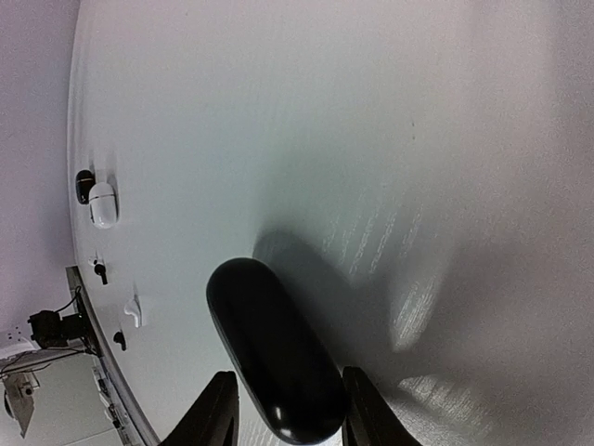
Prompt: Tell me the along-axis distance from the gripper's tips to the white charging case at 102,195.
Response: 0.188 m.

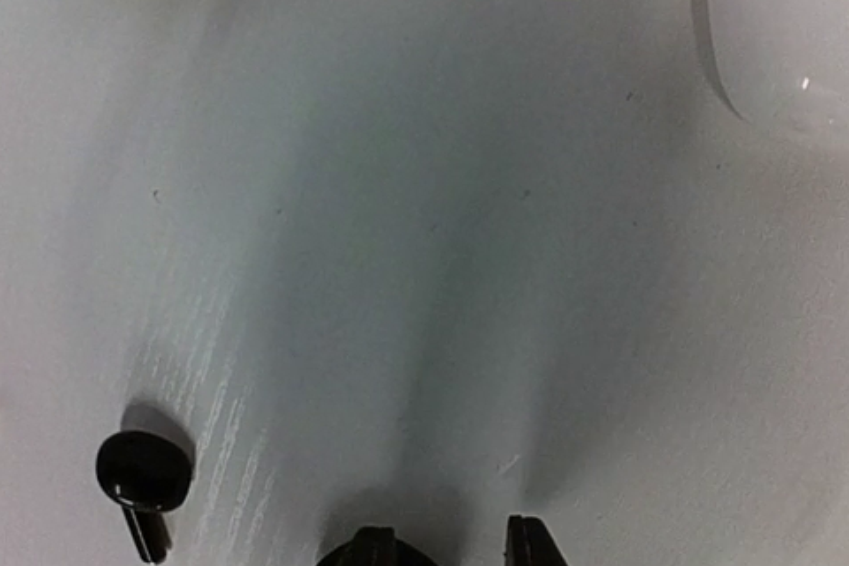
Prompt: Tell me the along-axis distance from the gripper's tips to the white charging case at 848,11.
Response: 0.016 m.

